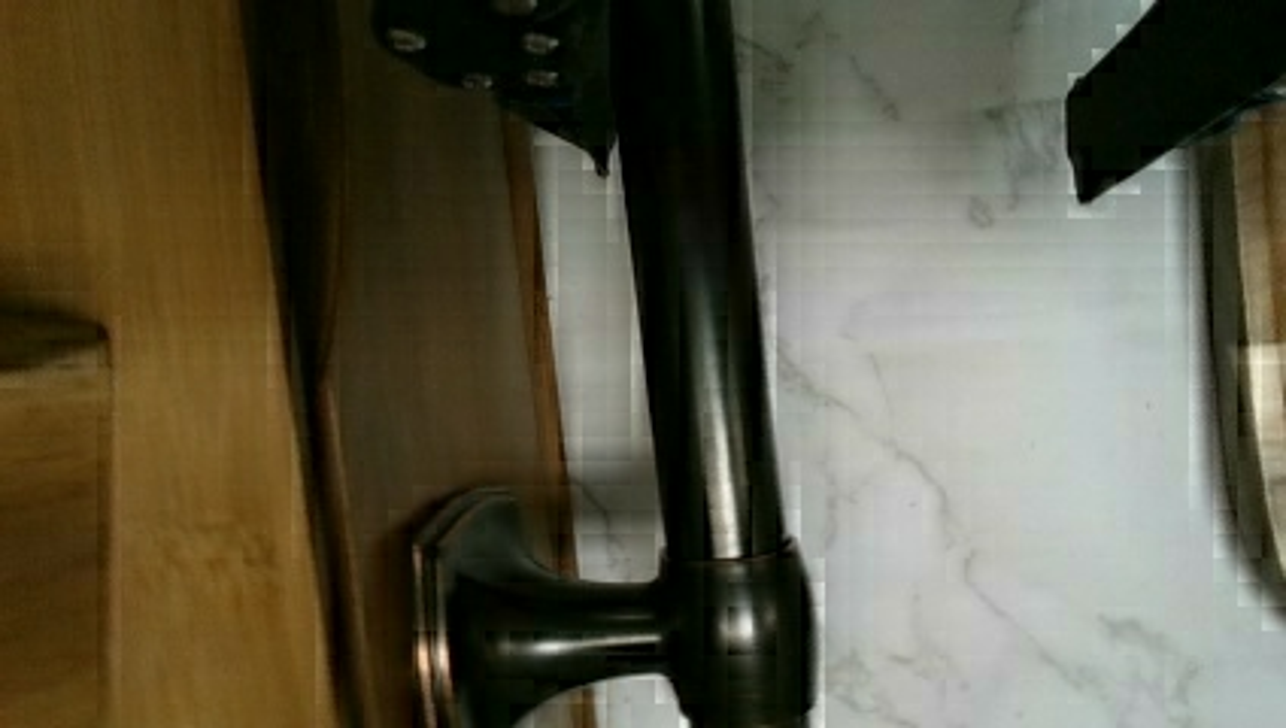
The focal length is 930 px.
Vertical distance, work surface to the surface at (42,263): 13.1 cm
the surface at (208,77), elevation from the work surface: 13.0 cm
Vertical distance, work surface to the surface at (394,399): 9.6 cm
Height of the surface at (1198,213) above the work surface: 0.0 cm
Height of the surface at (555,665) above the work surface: 8.6 cm
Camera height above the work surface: 23.9 cm
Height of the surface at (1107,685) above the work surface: 0.0 cm
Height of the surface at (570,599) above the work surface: 8.1 cm
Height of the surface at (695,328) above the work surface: 8.6 cm
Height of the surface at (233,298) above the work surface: 13.0 cm
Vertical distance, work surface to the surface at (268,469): 13.0 cm
